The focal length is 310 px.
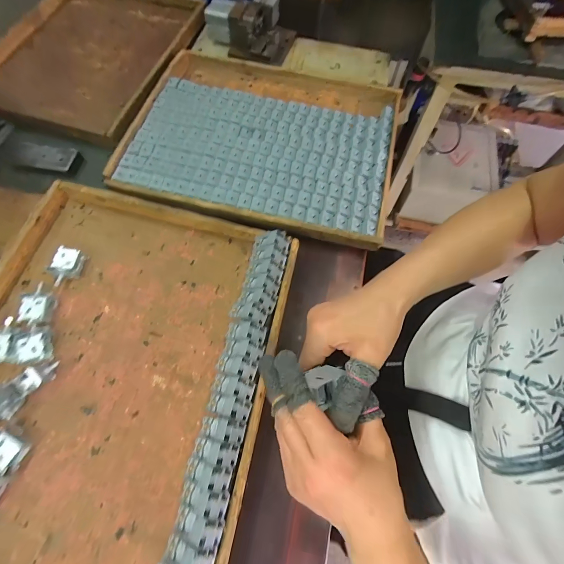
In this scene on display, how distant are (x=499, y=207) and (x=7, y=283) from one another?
622mm

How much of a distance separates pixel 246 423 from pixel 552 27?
93.7cm

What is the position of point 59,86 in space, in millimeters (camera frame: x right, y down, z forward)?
(-481, -423, 669)

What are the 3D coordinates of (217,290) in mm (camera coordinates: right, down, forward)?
(-99, 13, 476)

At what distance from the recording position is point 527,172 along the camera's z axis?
133.3cm

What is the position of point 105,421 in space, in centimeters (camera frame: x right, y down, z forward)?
(-22.1, 17.5, 38.7)

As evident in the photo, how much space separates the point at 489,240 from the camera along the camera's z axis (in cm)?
31.7

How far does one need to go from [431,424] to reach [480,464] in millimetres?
104

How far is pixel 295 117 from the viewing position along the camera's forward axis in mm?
624

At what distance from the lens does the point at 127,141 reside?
0.571m

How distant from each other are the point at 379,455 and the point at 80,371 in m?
0.380

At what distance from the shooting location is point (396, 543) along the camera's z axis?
228mm

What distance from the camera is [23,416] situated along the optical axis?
0.374 m

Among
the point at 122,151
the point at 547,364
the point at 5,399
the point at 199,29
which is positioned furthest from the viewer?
the point at 199,29

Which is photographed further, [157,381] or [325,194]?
[325,194]

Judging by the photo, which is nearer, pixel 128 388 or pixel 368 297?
pixel 368 297

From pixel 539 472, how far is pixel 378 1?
46.23 inches

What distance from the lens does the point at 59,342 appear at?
0.417 m

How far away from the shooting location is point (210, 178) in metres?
0.555

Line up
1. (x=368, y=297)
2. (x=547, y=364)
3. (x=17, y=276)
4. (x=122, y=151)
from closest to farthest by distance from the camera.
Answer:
1. (x=547, y=364)
2. (x=368, y=297)
3. (x=17, y=276)
4. (x=122, y=151)

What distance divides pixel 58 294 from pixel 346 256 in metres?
0.450

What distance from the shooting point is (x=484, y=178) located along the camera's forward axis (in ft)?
3.796

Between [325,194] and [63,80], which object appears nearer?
[325,194]
